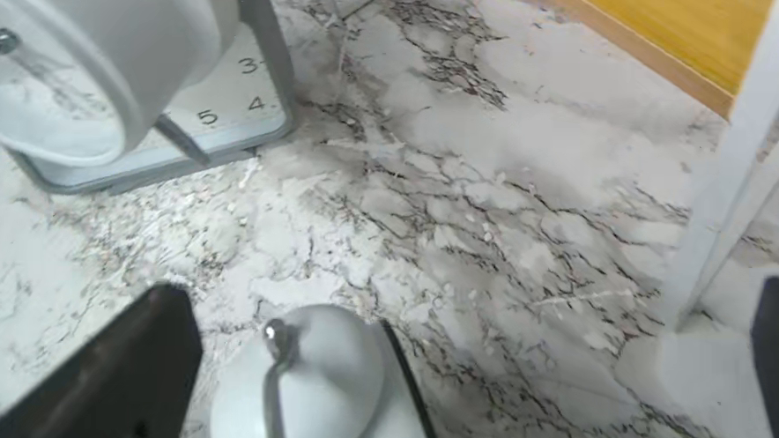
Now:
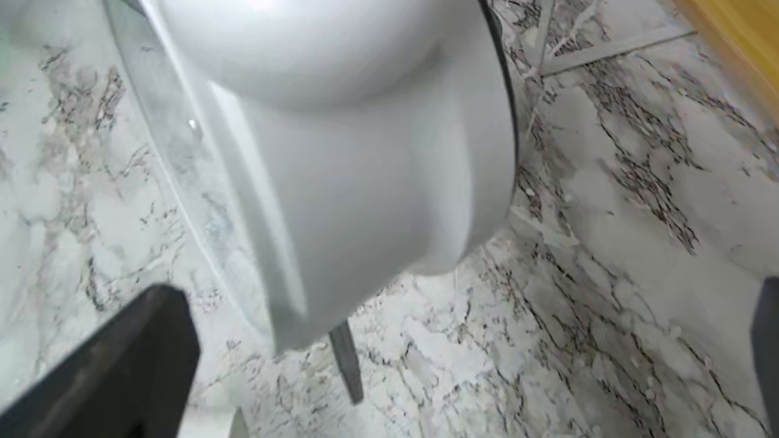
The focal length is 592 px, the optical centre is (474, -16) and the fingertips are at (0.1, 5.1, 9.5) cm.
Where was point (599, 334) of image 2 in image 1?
[436, 210]
